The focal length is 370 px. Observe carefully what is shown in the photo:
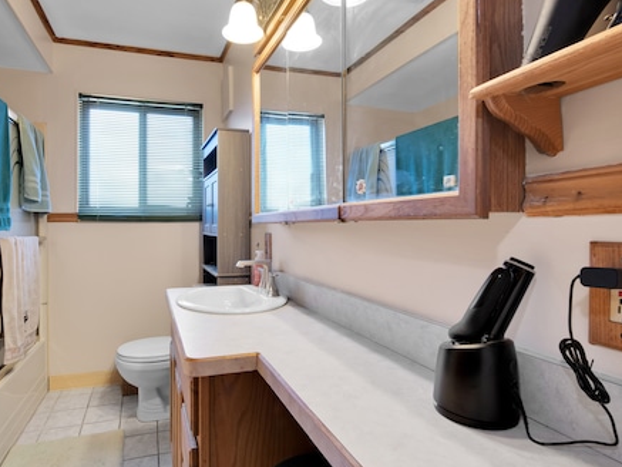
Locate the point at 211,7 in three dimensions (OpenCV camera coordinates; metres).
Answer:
(-0.64, -1.43, 2.23)

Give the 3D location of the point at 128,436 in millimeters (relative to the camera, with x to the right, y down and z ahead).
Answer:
(-1042, 1146, 1989)

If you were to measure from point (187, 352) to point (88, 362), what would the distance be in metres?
2.18

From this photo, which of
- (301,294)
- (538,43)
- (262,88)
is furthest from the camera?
(262,88)

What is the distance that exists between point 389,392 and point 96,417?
2197mm

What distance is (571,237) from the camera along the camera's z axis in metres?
0.66

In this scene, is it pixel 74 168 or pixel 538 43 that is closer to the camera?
pixel 538 43

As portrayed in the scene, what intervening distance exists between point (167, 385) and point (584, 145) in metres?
2.33

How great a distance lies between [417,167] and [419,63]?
0.25m

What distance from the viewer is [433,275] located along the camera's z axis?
0.91m

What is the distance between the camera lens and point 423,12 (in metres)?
0.88

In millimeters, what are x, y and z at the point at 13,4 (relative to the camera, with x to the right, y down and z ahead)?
(-1566, -1202, 1707)

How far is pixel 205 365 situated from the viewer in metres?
0.89

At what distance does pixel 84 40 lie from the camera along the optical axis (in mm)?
2466

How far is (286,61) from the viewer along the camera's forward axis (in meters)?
1.62

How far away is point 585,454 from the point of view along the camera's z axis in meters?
0.59

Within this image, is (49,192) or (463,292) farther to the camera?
(49,192)

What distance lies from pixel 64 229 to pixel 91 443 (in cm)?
144

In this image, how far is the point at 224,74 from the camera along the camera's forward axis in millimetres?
2828

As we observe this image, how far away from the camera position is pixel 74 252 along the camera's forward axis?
8.18 feet

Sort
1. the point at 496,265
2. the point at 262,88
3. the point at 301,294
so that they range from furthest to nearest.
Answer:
the point at 262,88 → the point at 301,294 → the point at 496,265

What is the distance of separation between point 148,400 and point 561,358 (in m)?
2.23

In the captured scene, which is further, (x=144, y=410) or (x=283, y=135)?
(x=144, y=410)
